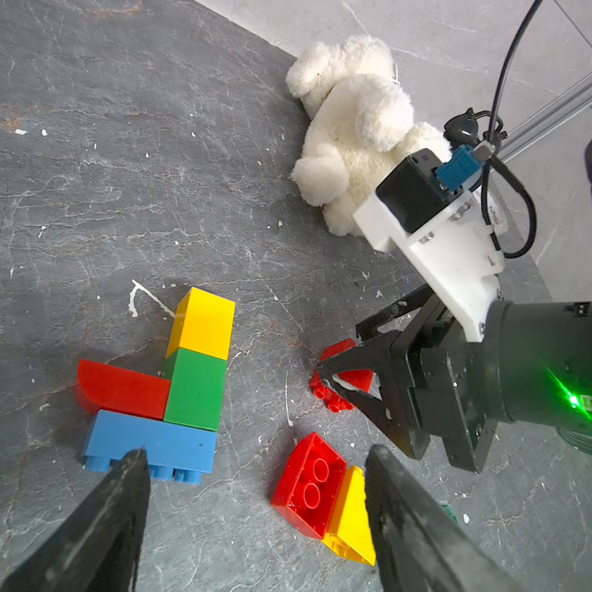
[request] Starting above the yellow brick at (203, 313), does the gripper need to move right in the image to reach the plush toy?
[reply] yes
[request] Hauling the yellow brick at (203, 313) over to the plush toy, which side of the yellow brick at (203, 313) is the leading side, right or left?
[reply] right
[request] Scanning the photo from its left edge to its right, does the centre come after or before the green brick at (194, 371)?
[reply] after
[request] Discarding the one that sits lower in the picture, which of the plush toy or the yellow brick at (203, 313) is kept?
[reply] the plush toy
